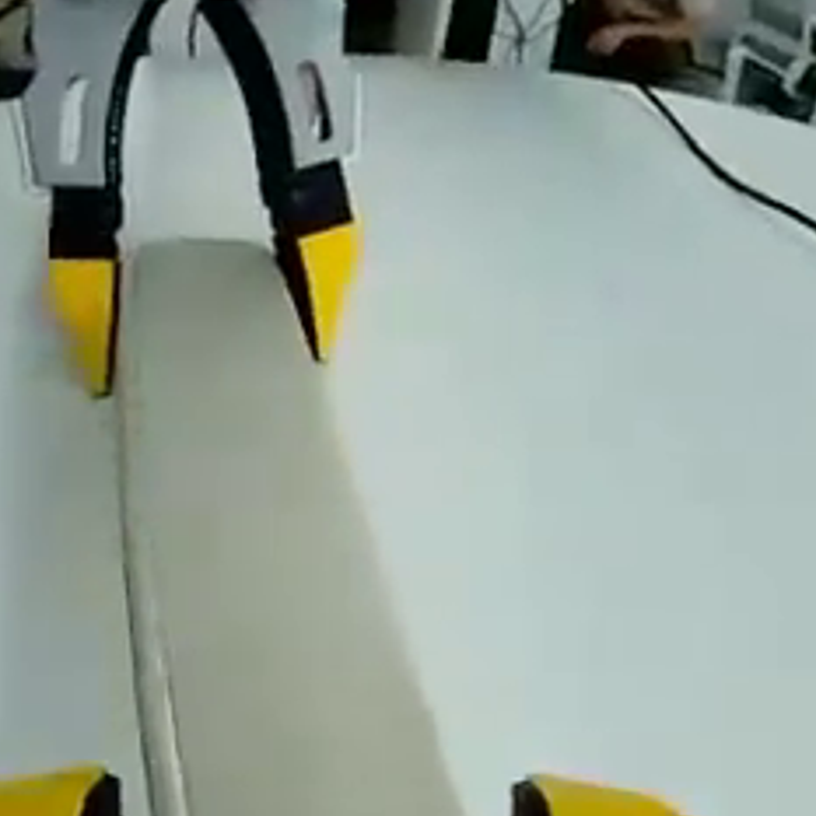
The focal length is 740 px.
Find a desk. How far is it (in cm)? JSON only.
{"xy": [751, 523], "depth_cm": 22.9}
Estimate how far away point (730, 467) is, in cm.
24.8
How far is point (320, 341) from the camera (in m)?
0.25
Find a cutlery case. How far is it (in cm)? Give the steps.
Position in the image: (278, 663)
Endpoints: (143, 672), (399, 634)
Size in pixels = sqrt((399 - 143)**2 + (672 - 634)**2) = 259 px
Real size ~ 5.1 cm
Distance = focal length * real size / size in pixels = 740 * 5.1 / 259 = 14.6 cm
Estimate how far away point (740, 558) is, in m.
0.22
